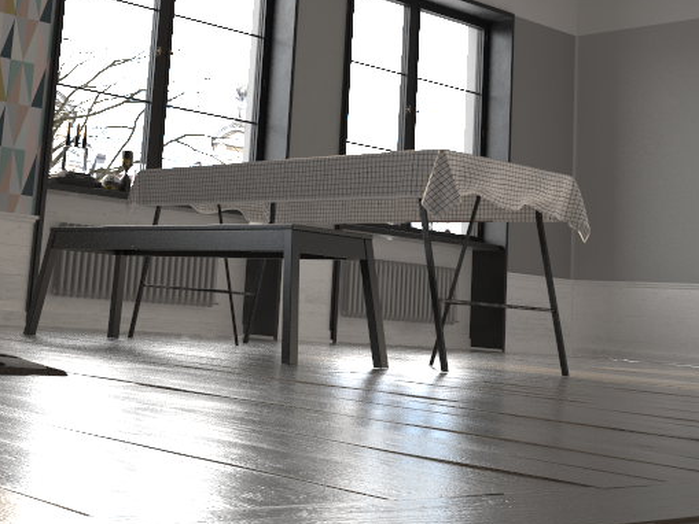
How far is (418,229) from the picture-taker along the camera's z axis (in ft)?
29.9

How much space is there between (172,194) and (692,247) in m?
5.16

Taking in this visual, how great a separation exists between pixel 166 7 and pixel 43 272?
2899 millimetres

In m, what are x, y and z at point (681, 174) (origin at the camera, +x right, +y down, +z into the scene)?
(2.52, -0.68, 9.50)

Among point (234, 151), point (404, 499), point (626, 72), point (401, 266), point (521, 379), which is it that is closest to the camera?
point (404, 499)

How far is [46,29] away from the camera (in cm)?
660

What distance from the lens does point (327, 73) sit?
8.17 m

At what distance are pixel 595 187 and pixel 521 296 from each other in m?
1.15

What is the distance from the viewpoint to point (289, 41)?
26.0 feet

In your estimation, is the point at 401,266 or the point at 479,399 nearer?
the point at 479,399

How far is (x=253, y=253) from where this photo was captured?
477 cm

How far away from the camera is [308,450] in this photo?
1506mm

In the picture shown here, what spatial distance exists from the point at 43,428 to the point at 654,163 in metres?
8.66

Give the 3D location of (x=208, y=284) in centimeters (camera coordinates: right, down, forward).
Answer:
(-89, 14, 769)

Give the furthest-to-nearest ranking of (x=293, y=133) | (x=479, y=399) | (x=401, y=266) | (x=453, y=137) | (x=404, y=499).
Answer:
(x=453, y=137), (x=401, y=266), (x=293, y=133), (x=479, y=399), (x=404, y=499)

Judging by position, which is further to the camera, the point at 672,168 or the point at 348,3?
the point at 672,168

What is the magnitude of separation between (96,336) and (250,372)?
95.5 inches

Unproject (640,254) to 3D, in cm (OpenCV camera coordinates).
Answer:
(224, -8, 971)

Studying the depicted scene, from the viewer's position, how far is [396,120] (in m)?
54.3

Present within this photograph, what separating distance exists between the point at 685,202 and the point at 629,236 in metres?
0.54

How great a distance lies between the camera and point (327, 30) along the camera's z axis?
817cm

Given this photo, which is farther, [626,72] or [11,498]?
[626,72]

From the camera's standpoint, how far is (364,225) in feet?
28.6
